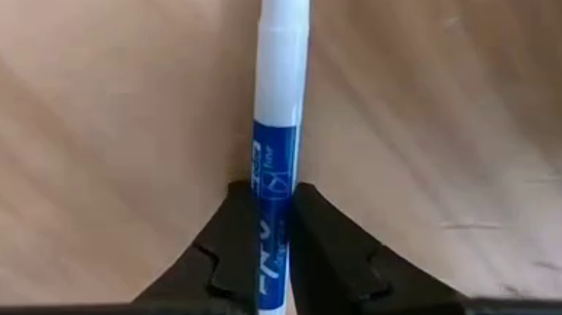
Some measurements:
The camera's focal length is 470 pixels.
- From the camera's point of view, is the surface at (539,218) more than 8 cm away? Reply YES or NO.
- YES
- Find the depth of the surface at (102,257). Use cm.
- 11.8 cm
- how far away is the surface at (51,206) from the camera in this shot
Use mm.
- 109 mm
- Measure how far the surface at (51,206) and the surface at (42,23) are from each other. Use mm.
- 44 mm
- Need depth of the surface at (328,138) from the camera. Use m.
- 0.113 m
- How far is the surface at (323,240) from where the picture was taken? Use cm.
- 7.8 cm
